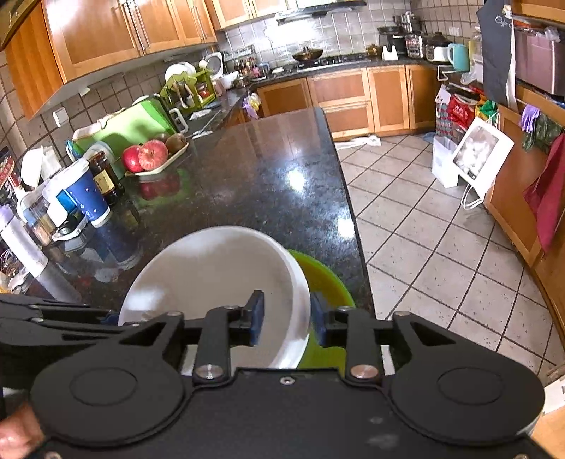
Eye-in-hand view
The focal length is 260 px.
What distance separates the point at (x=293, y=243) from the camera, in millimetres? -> Roughly 306 millimetres.
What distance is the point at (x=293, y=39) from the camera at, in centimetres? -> Roughly 242.0 centimetres.
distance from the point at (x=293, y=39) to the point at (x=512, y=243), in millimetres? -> Roughly 2942 millimetres.
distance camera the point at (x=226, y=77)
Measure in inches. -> Roughly 88.8 inches.
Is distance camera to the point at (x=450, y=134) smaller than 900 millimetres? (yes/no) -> No.
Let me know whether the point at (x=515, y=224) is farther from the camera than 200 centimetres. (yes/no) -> No.
